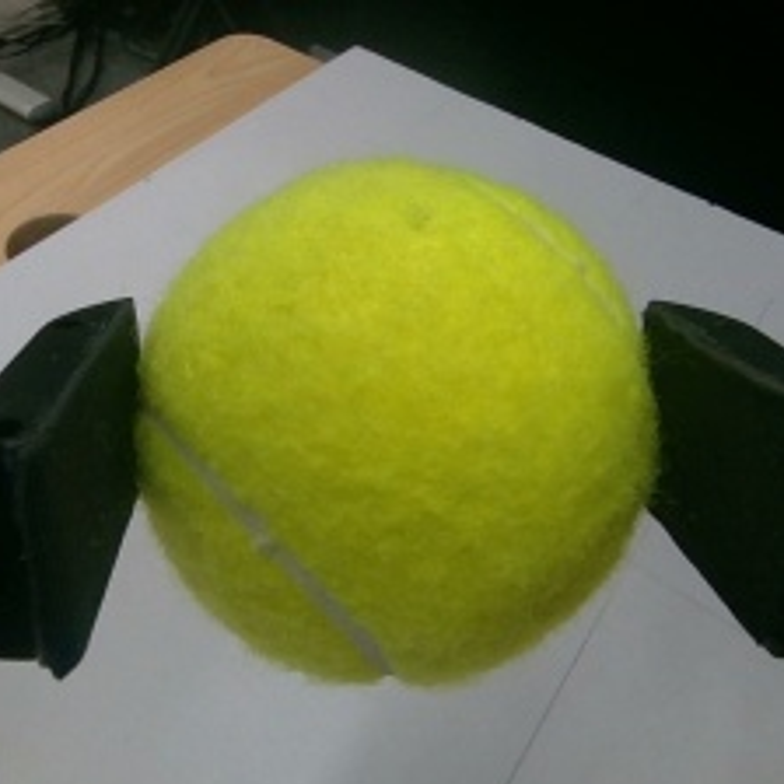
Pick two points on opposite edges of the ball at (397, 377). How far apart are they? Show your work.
Real size: about 5.3 cm
Edge pixels: (397, 159), (397, 677)
Apparent size = 677 - 159 = 518 px
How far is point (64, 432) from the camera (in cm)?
7.7
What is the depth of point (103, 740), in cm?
23.2
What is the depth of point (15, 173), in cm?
43.7
